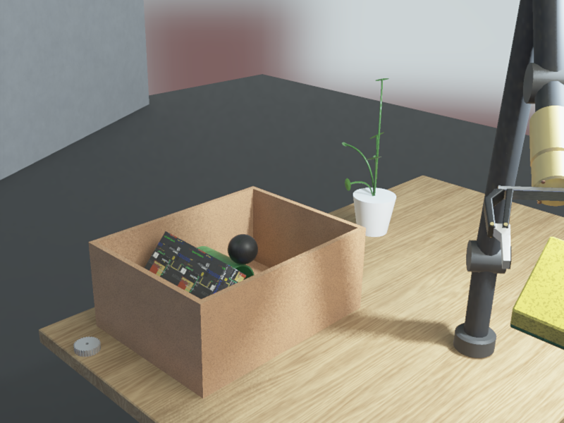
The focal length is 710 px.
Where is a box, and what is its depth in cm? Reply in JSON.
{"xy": [191, 267], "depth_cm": 124.6}
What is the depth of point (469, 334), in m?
1.24
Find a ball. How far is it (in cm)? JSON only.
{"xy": [242, 249], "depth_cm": 129.5}
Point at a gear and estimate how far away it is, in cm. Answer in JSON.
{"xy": [87, 347], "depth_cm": 122.6}
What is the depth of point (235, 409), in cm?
109.8
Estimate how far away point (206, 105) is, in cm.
631.9
